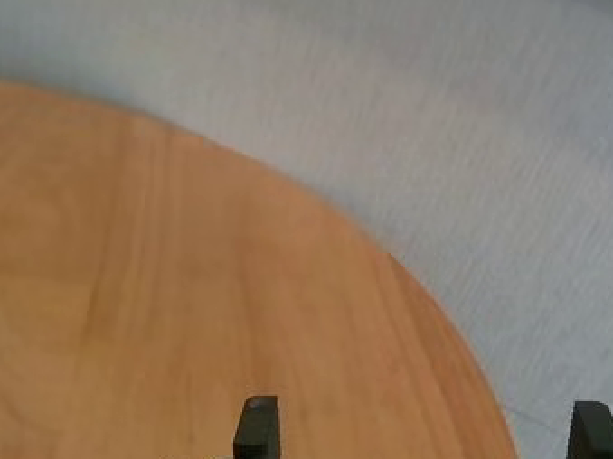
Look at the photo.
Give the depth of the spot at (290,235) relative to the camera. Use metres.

0.508 metres

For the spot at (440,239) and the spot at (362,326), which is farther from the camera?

the spot at (440,239)

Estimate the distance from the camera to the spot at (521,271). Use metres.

0.548 metres

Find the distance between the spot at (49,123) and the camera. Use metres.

0.547 metres

